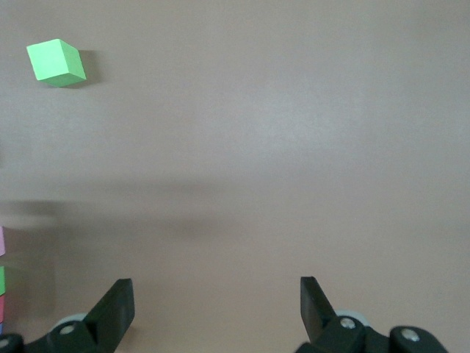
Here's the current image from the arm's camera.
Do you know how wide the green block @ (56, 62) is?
3.4 in
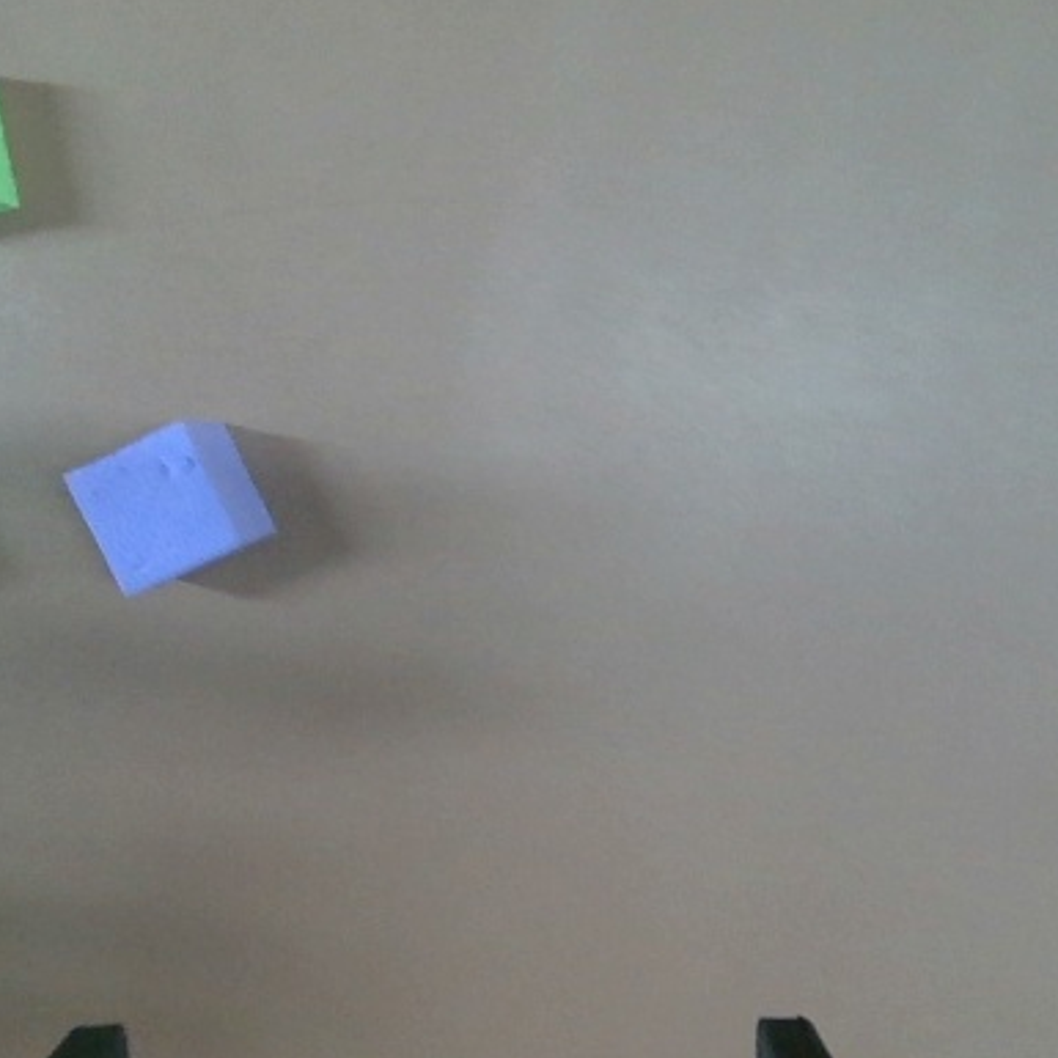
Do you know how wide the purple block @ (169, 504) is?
3.0 in
